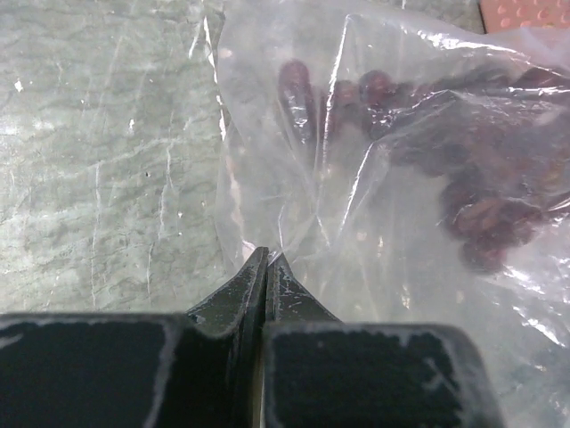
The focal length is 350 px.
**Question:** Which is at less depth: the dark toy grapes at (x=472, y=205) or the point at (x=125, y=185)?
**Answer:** point at (x=125, y=185)

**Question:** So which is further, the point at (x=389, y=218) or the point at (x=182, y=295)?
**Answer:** point at (x=389, y=218)

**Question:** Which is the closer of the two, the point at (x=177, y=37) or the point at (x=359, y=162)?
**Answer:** point at (x=177, y=37)

